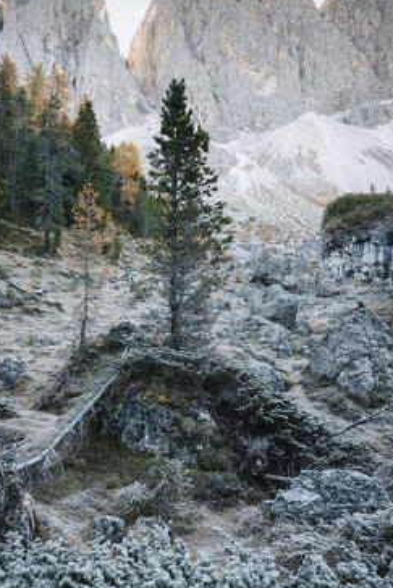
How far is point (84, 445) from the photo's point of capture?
815 centimetres

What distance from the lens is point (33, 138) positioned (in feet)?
114

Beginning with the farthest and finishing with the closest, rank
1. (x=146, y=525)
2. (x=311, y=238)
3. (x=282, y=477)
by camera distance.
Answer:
(x=311, y=238) > (x=282, y=477) > (x=146, y=525)

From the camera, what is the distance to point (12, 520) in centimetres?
479

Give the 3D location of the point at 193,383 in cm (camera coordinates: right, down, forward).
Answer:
(-10, 236, 961)

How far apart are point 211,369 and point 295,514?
426 cm

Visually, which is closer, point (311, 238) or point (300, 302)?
point (300, 302)

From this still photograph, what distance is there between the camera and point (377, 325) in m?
15.9

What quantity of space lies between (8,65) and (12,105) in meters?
16.7

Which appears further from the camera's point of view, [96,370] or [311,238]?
[311,238]

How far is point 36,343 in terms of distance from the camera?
1532cm

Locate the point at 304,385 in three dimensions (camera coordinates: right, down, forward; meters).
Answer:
(4.45, 3.74, 15.16)

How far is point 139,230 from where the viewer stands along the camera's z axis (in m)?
49.2

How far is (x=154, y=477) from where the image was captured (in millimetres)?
7303

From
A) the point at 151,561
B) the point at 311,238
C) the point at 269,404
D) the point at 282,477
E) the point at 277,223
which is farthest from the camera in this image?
the point at 277,223

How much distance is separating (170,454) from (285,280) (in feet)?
86.0

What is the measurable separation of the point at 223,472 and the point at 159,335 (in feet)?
24.5

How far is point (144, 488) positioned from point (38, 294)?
56.2ft

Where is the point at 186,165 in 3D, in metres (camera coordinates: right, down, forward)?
(-0.41, -5.25, 14.55)

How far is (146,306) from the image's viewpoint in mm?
26377

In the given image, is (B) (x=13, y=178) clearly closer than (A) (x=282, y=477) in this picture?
No

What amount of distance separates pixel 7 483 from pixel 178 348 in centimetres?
959

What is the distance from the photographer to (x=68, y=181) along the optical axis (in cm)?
3692
